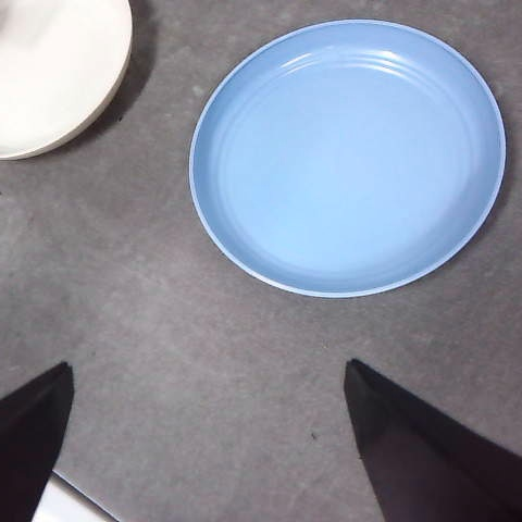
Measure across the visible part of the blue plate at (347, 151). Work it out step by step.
Actual size ≈ 19.9 cm
Edges: (189, 158), (506, 158)
Size in pixels = 506 - 189 = 317 px
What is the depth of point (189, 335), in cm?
33.9
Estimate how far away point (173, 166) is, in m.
0.380
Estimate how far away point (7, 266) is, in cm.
39.4
